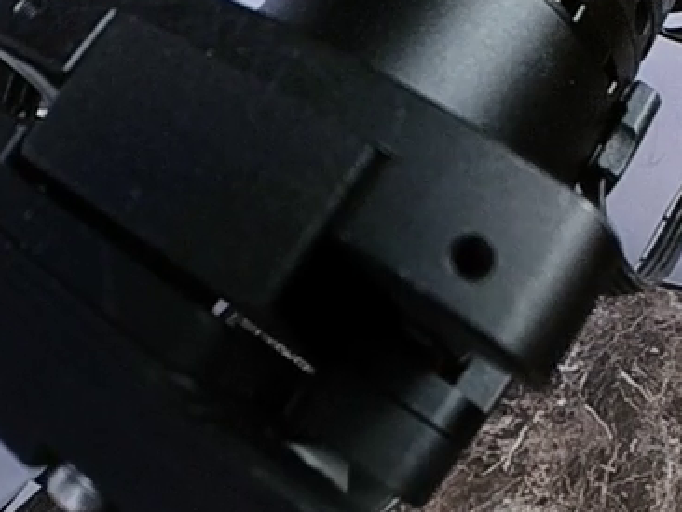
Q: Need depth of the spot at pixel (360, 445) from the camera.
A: 2.6 inches.
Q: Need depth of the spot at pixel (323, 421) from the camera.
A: 2.6 inches.
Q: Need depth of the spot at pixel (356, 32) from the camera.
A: 2.9 inches.
